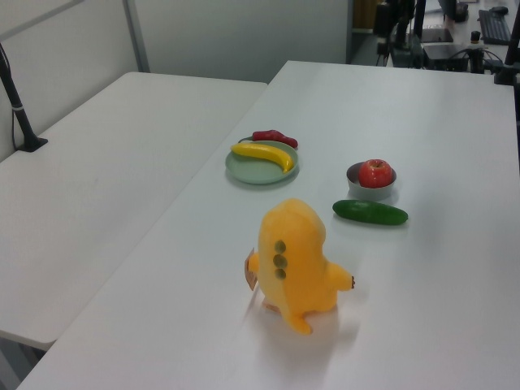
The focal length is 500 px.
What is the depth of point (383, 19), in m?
0.958
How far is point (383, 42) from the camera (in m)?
0.996
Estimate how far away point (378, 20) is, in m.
0.965
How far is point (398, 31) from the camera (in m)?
1.069
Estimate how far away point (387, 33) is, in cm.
98.4
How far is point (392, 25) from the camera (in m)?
0.984
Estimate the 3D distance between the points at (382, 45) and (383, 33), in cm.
3.4
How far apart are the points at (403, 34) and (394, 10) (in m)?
0.104
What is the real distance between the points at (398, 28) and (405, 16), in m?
0.038
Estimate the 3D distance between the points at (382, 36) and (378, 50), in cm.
4.0
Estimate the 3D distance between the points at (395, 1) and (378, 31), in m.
0.064
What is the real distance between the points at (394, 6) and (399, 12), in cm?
2.1
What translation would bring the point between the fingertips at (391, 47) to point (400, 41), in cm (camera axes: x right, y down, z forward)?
2.6, -2.2, 2.7
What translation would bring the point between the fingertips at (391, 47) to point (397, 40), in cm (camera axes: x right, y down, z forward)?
2.2, -2.5, 2.9
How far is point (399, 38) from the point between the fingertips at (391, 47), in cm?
4.4
